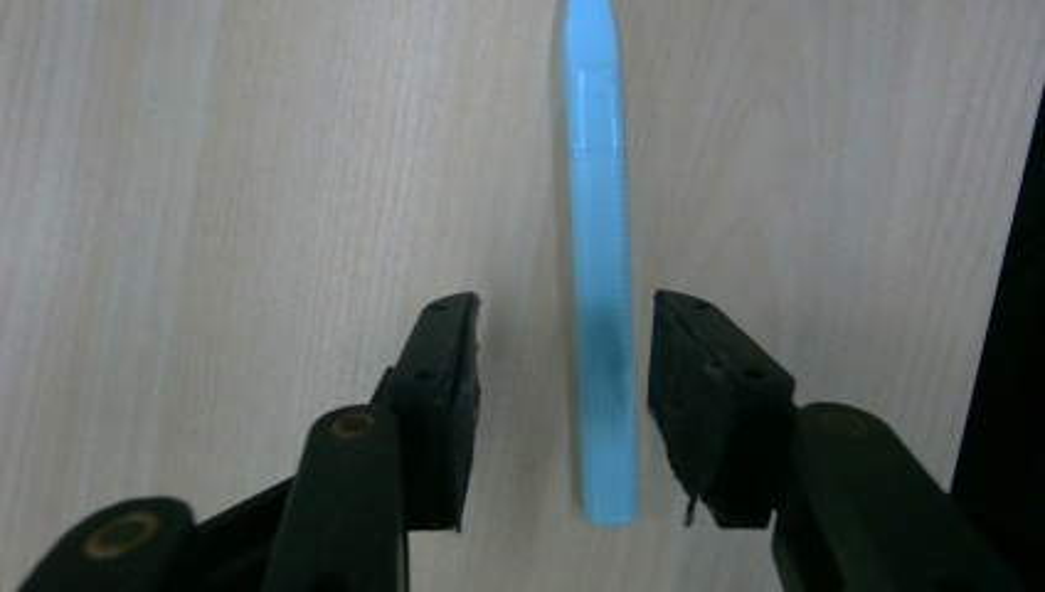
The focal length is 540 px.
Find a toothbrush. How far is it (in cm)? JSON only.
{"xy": [600, 250], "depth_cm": 11.8}
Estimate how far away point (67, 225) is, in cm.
12.4
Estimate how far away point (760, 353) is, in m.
0.08
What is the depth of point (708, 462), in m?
0.08
